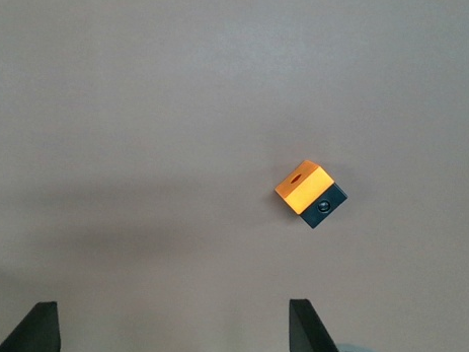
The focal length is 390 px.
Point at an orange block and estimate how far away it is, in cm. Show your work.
Location: (304, 186)
Opposite edges: (286, 202), (322, 168)
Size in pixels = √((322 − 286)² + (202 − 168)²) = 50 px
Actual size ≈ 7.2 cm
Depth = focal length × actual size ÷ size in pixels = 390 × 7.2 ÷ 50 = 56.2 cm
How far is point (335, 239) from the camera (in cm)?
66.3
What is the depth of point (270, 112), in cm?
63.1
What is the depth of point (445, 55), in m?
0.620
